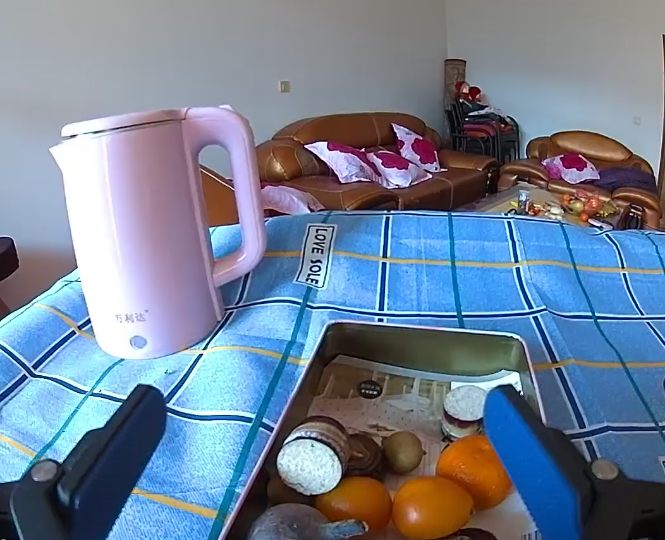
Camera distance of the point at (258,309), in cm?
Approximately 38.1cm.

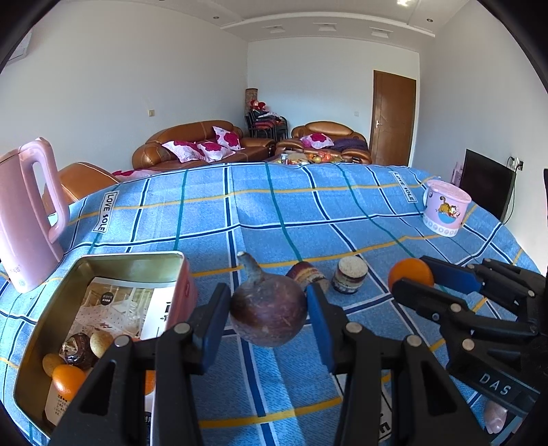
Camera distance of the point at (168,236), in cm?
Approximately 28.1cm.

